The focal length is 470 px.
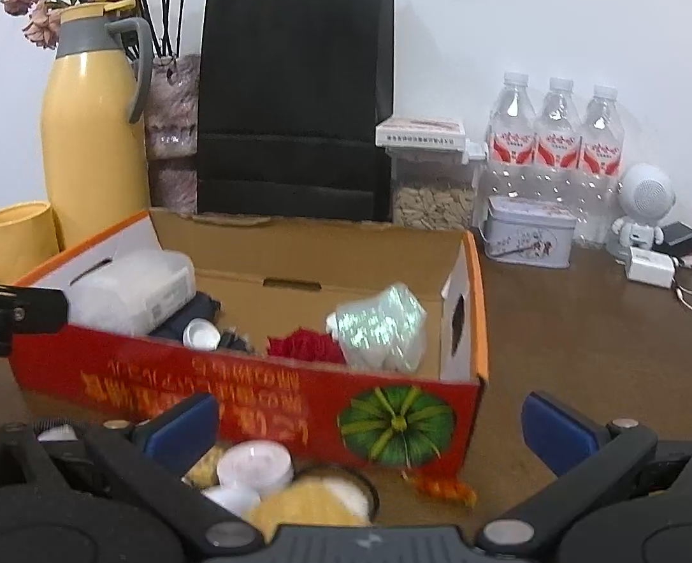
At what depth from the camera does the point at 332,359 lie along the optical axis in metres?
0.313

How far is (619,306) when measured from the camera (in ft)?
1.448

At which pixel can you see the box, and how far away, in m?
(259, 388), 0.239 m

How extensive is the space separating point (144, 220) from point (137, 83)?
16.7 centimetres

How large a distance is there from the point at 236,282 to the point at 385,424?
284 millimetres

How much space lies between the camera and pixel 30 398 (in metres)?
0.289

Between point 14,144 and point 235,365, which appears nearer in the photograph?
point 235,365

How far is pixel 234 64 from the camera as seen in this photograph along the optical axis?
0.571 meters

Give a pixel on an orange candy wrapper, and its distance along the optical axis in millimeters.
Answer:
(440,487), 230 millimeters

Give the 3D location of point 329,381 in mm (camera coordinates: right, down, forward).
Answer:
(-8, 48, 228)

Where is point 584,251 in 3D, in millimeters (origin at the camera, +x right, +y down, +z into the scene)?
(321, -41, 586)

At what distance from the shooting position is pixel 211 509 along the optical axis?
62 mm

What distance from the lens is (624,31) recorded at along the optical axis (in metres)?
0.510

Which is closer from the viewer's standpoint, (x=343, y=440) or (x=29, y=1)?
(x=343, y=440)

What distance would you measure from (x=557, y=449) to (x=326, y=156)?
51.7cm

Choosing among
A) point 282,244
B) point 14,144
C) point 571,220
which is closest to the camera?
point 282,244

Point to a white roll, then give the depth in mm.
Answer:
(253, 465), 237 mm

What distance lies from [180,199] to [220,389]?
1.609 feet

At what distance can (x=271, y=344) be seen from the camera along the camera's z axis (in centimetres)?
32.5

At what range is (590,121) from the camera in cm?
55.2
